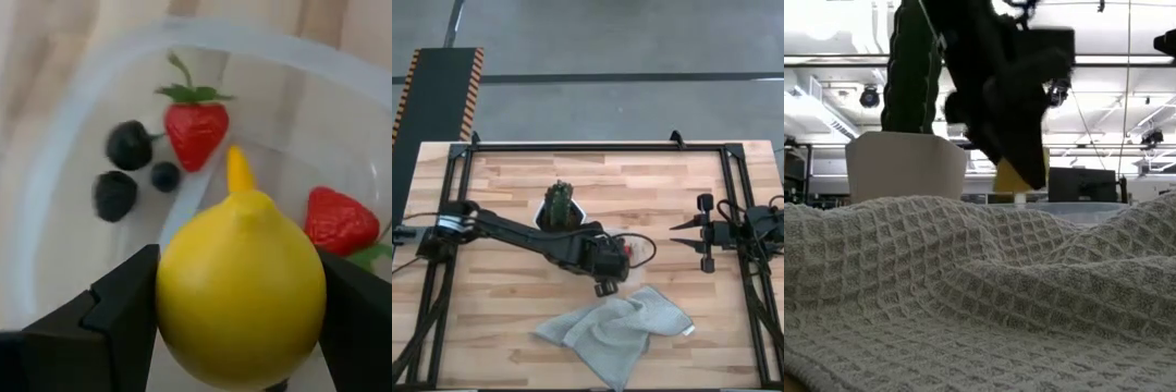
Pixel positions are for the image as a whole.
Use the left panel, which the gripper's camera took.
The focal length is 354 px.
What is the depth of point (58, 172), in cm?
21.7
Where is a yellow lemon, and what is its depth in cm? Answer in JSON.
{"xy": [241, 289], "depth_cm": 7.1}
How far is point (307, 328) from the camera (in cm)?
7.6
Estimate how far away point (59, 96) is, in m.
0.224
